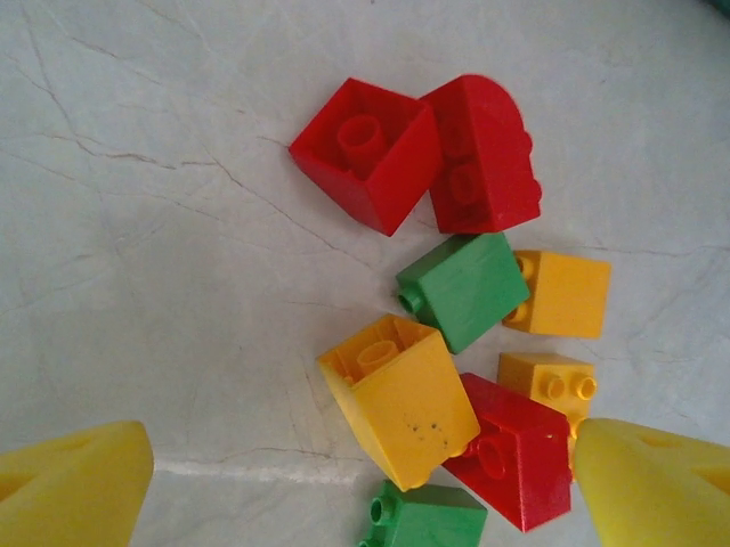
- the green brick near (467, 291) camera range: 15.2 centimeters
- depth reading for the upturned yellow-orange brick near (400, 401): 12.7 centimeters
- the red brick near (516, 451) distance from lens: 12.7 centimeters
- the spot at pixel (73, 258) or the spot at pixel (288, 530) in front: the spot at pixel (73, 258)
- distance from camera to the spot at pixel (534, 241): 18.2 centimeters
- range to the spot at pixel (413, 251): 16.1 centimeters
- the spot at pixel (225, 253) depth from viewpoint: 13.6 centimeters
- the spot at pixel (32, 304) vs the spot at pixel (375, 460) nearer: the spot at pixel (32, 304)
